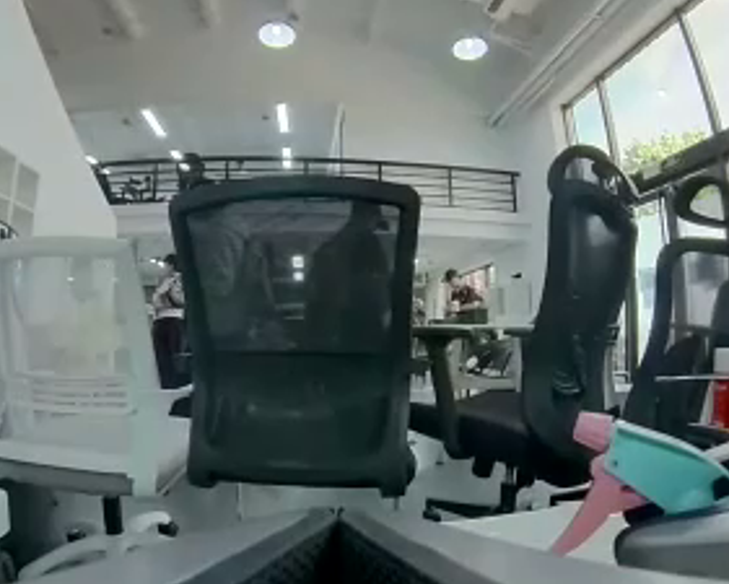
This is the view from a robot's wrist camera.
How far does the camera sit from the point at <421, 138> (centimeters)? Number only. 588.2
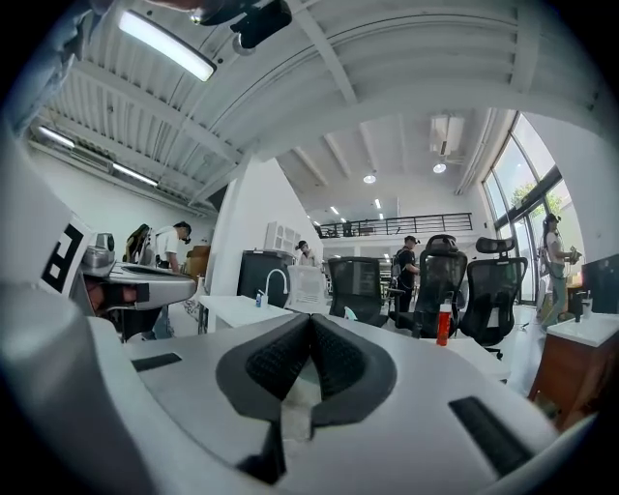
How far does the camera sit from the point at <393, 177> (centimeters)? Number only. 547.7
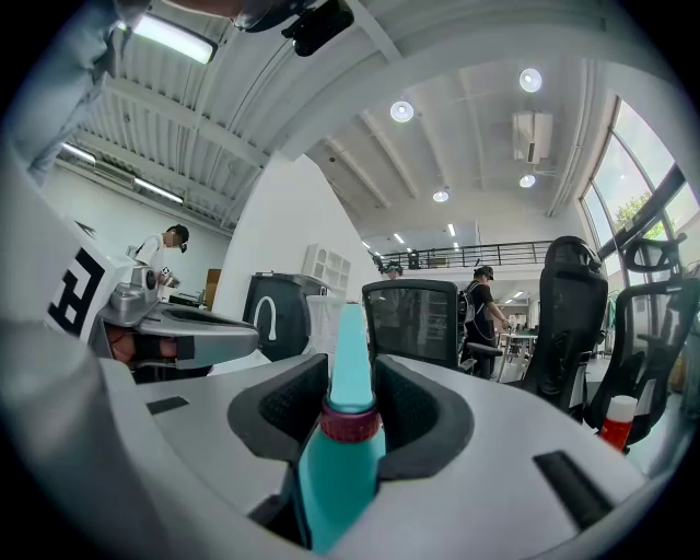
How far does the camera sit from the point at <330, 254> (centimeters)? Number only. 305.2
